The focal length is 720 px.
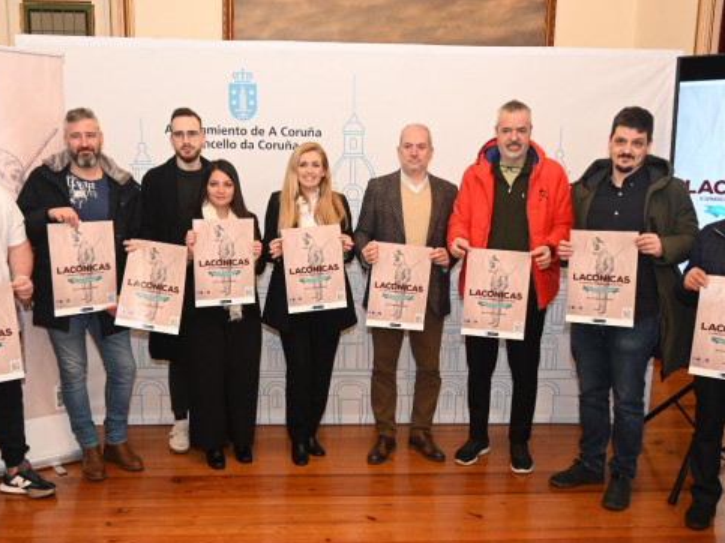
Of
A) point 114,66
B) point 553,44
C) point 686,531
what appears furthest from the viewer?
point 553,44

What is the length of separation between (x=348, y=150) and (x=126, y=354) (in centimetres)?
152

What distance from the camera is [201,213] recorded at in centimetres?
319

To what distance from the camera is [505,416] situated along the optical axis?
4101 millimetres

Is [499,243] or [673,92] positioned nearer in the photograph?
[499,243]

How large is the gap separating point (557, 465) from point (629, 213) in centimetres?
132

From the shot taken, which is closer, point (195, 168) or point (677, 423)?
point (195, 168)

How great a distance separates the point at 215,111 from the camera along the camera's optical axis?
3717mm

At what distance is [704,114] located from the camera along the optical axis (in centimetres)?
388

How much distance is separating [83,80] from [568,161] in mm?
2524

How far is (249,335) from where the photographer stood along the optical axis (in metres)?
3.33

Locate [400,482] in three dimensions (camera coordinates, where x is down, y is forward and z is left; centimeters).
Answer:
(96, 326, -17)

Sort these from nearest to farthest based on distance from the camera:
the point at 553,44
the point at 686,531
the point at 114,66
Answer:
the point at 686,531 → the point at 114,66 → the point at 553,44

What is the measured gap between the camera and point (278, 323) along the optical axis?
10.9 ft

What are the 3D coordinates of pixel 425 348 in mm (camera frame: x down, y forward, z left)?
(371, 3449, -302)

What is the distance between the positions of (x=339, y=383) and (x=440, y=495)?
3.45ft

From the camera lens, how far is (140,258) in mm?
3137

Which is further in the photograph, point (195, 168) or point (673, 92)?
point (673, 92)

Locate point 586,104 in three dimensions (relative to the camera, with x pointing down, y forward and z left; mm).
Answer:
(-875, 3827, -1172)

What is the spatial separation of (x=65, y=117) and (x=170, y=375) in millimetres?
1312

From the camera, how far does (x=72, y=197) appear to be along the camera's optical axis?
3.08 meters

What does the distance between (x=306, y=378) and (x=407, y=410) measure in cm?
86

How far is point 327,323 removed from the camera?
3.38m
